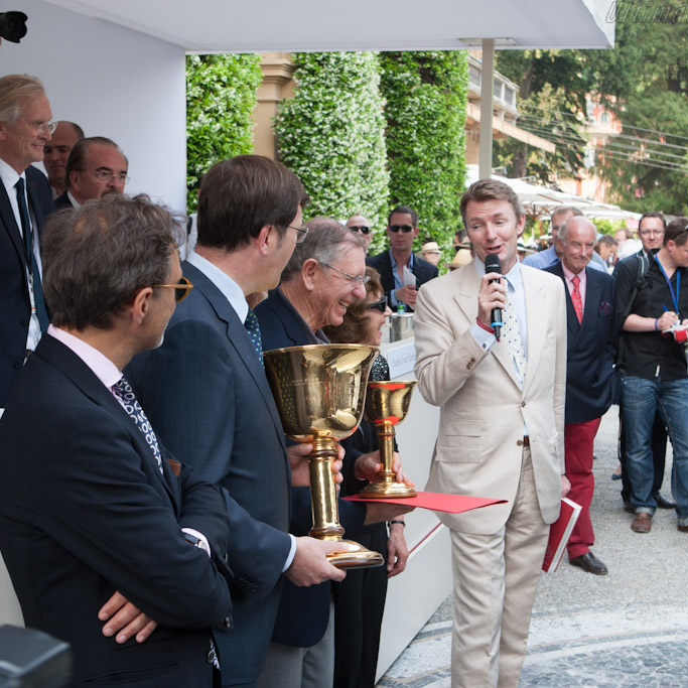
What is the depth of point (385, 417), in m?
3.457
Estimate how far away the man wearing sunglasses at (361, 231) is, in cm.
868.0
